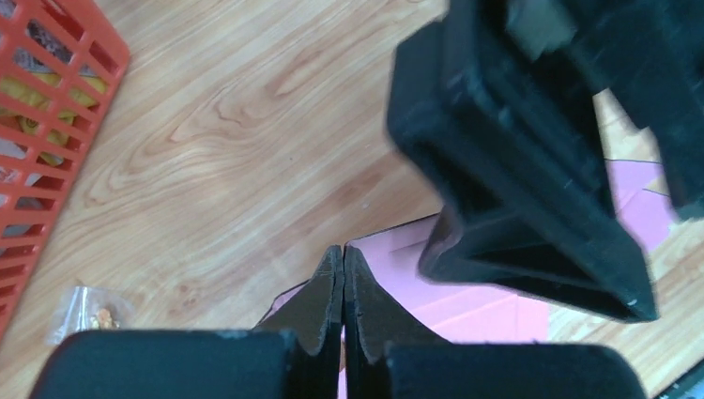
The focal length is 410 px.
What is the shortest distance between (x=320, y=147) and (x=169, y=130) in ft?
0.366

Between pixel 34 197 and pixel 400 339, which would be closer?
pixel 400 339

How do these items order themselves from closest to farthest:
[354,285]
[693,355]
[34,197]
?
[354,285]
[34,197]
[693,355]

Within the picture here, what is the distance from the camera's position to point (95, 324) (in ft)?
0.933

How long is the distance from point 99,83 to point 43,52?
6.6 cm

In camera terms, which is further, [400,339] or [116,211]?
[116,211]

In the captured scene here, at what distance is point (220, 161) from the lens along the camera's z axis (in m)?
0.298

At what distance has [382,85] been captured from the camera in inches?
12.15

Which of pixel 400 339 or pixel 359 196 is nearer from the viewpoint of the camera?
pixel 400 339

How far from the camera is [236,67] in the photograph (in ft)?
0.992

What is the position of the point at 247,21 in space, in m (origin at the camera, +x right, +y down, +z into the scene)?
(-0.078, -0.133, 0.305)

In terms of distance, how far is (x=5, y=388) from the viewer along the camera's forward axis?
0.920ft

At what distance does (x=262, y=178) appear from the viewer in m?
0.300

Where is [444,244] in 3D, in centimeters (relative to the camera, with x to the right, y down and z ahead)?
(3.4, 1.7, 15.0)

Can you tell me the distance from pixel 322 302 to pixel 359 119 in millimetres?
230

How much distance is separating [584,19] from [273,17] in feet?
0.878

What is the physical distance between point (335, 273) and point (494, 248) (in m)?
0.061

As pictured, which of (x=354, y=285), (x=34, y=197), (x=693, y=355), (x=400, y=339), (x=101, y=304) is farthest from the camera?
(x=693, y=355)

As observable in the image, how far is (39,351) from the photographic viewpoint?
0.283 metres

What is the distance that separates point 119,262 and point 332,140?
179mm

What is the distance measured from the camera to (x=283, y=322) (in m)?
0.082

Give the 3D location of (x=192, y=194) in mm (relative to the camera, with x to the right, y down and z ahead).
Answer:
(-117, -3, 296)

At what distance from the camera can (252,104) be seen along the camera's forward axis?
0.302 metres
